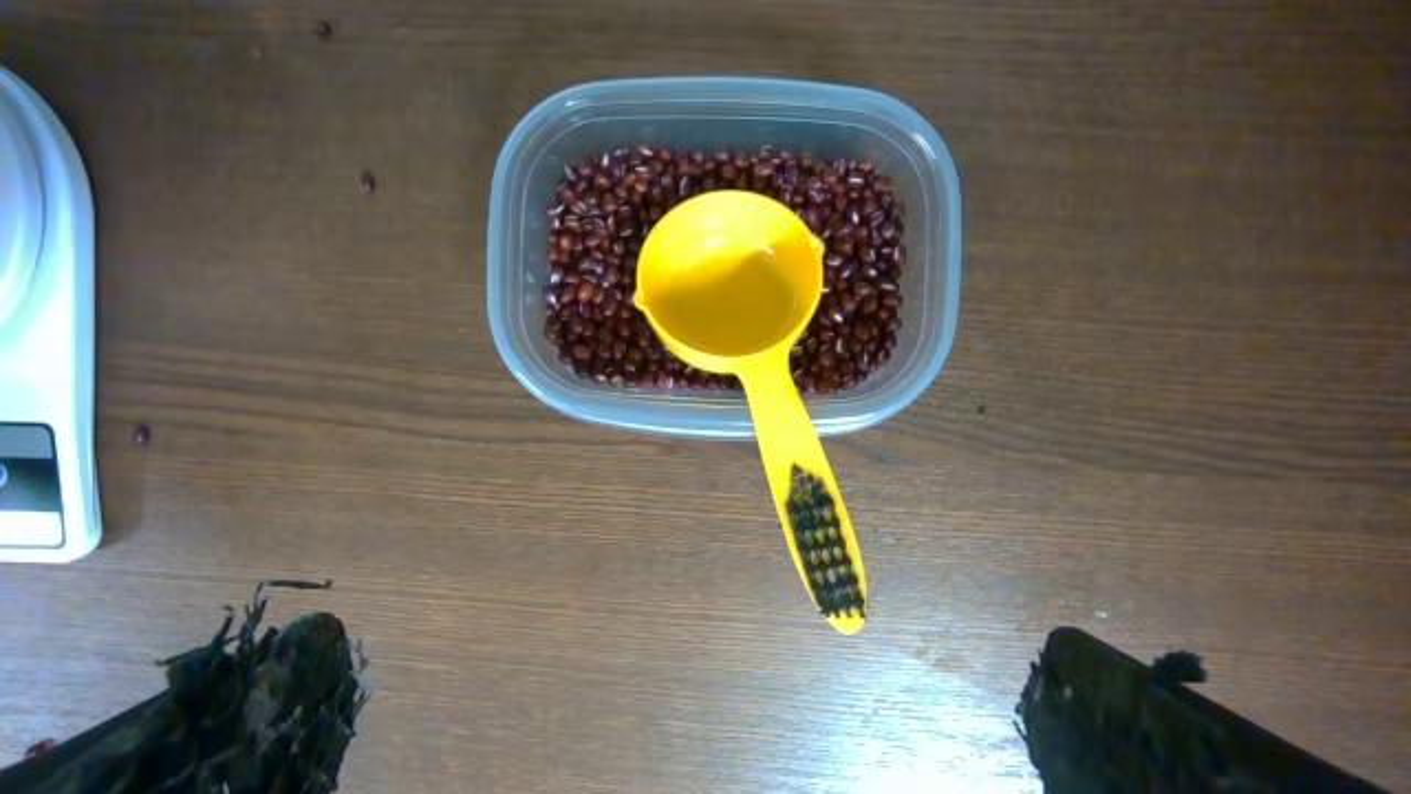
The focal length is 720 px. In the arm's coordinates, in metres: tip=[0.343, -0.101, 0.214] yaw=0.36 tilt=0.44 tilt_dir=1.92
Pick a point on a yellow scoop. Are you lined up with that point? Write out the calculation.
Yellow scoop: pixel (733, 274)
Spot straight below the gripper: (700, 482)
Error right in the picture ≈ 0.011 m
Error up in the picture ≈ 0.081 m
Picture right, in the arm's axes = (cos(yaw), sin(yaw)) = (cos(0.36), sin(0.36)) = (0.936, 0.352)
Picture up, in the arm's axes = (-sin(yaw), cos(yaw)) = (-0.352, 0.936)
Move = error right × picture right + error up × picture up = 0.011 × (0.936, 0.352) + 0.081 × (-0.352, 0.936) = (-0.018, 0.080) m
Target = tip + move = (0.343, -0.101) + (-0.018, 0.080) = (0.325, -0.021) m
Distance to move = √((-0.018)² + 0.080²) = 0.082 m
Lined up (within 0.02 m)? 0.082 ≥ 0.02, so no
